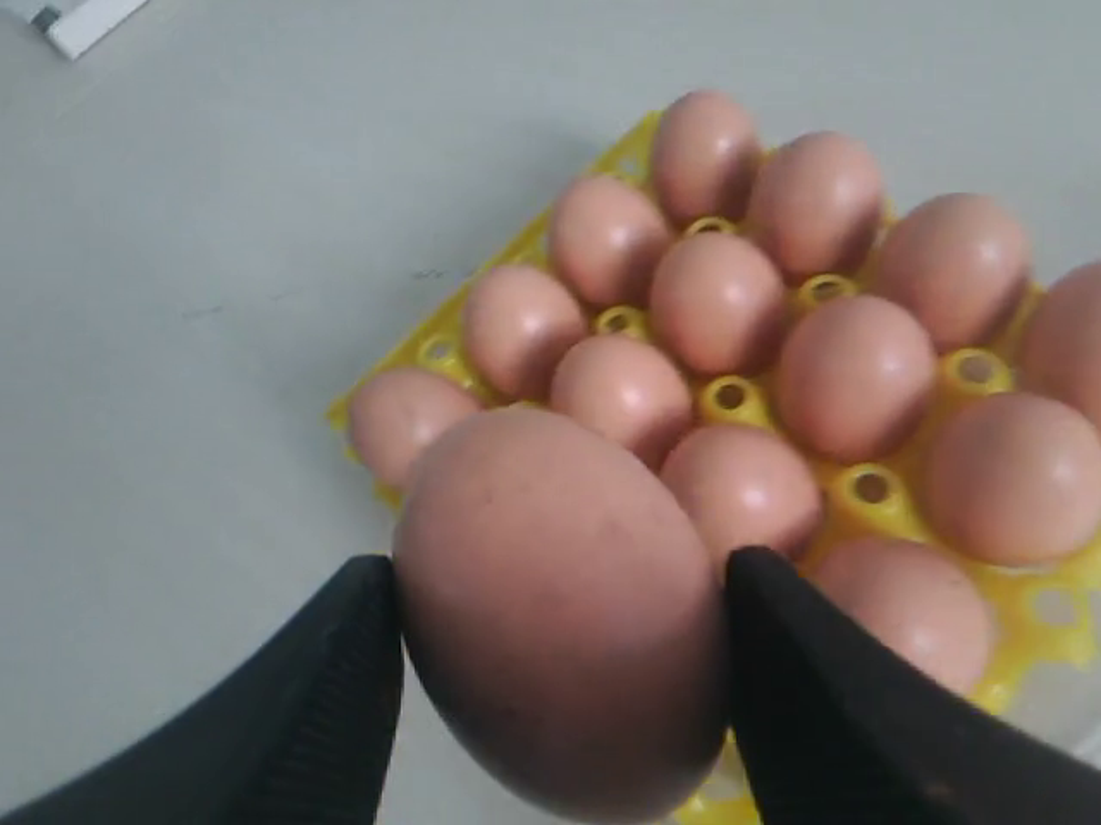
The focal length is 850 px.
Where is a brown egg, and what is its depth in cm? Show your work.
Position in the image: (1010, 494)
Edge pixels: (1011, 392), (1011, 564)
Size in the image = 564 − 392 = 172 px
True size ≈ 4.4 cm
Depth = focal length × true size ÷ size in the image = 850 × 4.4 ÷ 172 = 21.7 cm
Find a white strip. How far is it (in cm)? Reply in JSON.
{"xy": [74, 35], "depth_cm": 61.1}
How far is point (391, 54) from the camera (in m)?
0.500
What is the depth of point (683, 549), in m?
0.105
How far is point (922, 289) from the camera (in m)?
0.247
